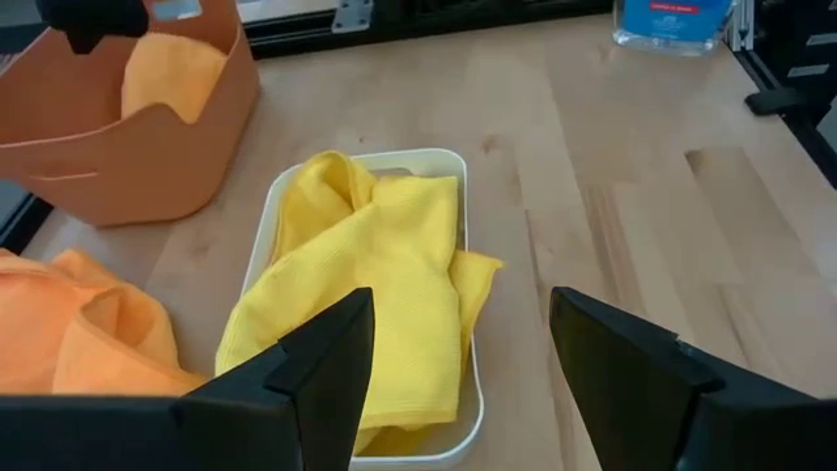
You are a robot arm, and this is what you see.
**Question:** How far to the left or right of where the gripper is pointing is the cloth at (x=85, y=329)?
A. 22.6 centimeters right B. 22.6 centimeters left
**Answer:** B. 22.6 centimeters left

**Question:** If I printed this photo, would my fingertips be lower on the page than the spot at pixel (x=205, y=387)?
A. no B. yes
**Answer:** A. no

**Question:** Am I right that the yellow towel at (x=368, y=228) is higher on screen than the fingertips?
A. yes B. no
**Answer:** A. yes

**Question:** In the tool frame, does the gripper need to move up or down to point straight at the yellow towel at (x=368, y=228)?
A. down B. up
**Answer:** A. down

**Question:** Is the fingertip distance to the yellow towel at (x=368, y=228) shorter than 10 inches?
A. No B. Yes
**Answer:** B. Yes

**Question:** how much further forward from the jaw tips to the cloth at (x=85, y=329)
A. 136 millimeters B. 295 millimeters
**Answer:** A. 136 millimeters

